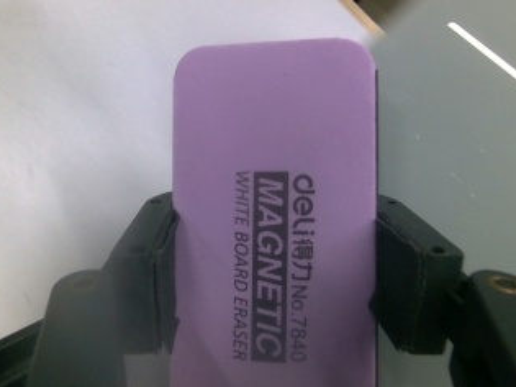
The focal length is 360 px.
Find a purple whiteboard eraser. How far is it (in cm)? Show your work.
Location: (274, 184)
Edges: (181, 216), (374, 216)
Apparent span = 374 - 181 = 193 px
True span ≈ 4.2 cm
Distance from the camera = focal length * true span / apparent span = 360 * 4.2 / 193 = 7.8 cm
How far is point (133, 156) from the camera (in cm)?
17.1
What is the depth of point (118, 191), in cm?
15.8
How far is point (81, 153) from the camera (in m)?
0.16
